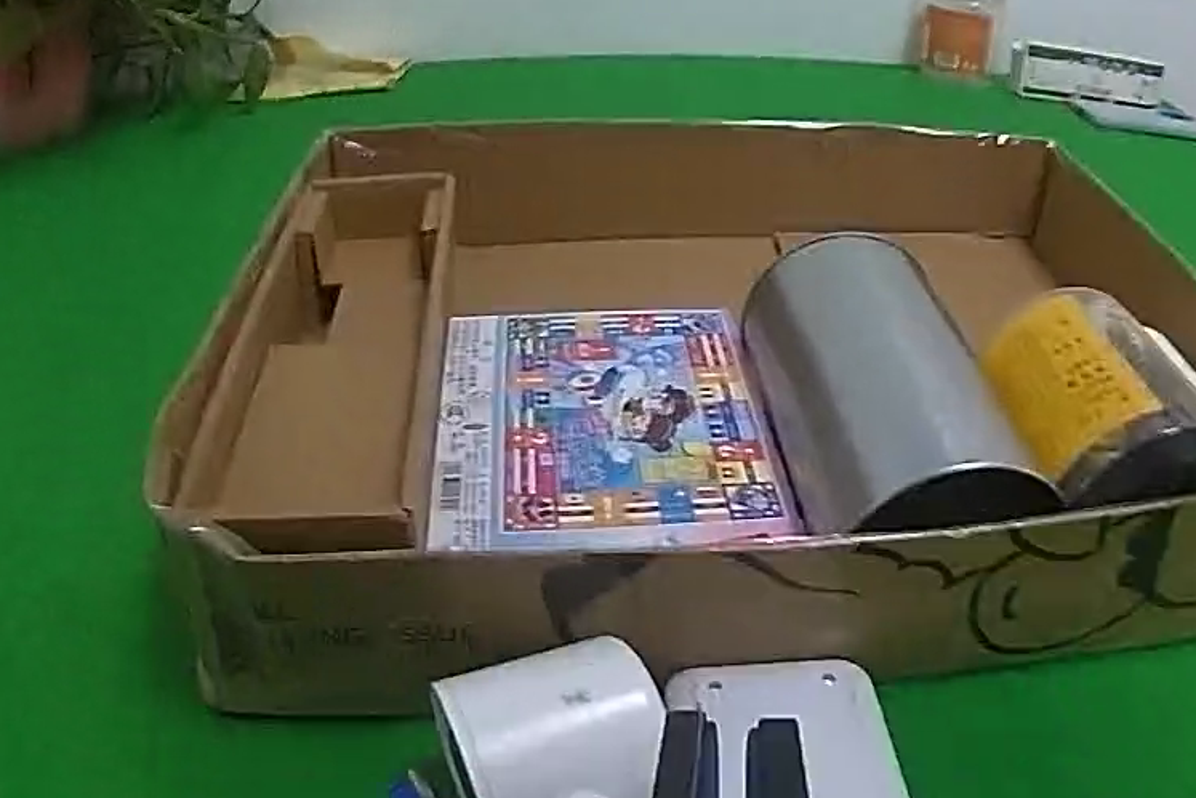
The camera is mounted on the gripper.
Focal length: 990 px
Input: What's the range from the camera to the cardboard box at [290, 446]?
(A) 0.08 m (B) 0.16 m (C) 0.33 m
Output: C
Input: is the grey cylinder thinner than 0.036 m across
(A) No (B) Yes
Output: A
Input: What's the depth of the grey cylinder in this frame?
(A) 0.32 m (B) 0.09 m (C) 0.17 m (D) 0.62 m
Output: A
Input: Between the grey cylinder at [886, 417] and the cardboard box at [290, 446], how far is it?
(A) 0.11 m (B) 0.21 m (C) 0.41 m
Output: B
